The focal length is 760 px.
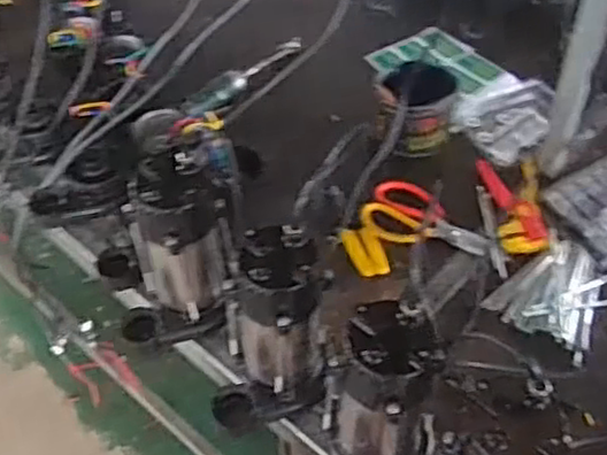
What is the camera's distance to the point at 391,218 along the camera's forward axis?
1115mm

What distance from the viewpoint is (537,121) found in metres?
1.241

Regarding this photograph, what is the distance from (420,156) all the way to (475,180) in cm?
11.9

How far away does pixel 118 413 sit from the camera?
175.8 cm

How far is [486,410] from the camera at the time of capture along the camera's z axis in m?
0.664

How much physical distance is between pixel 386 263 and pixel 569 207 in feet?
0.929

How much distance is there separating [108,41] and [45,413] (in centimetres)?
97.4

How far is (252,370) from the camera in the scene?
0.884 meters

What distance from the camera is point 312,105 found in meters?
1.432

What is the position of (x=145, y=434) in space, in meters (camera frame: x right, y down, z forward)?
(-0.361, 0.473, 1.738)

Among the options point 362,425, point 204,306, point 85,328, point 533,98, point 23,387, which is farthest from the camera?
point 23,387

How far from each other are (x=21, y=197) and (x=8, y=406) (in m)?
0.868

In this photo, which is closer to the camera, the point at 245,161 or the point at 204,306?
the point at 204,306

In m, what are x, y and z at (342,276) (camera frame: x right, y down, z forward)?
(0.054, 0.068, 1.068)

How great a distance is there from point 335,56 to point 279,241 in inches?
26.97

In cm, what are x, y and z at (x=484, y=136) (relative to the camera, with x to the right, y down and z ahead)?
(29.1, -14.7, 121.8)

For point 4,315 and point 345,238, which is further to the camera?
point 4,315

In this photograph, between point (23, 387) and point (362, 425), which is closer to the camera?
point (362, 425)

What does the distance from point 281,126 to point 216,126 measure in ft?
1.213

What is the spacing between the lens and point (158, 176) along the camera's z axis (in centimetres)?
84.5

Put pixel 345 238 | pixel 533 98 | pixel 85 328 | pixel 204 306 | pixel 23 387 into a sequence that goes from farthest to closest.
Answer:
pixel 23 387 > pixel 85 328 > pixel 533 98 > pixel 345 238 > pixel 204 306

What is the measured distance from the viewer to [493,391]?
666 mm

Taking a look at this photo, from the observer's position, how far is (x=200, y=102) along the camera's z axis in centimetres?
124.5
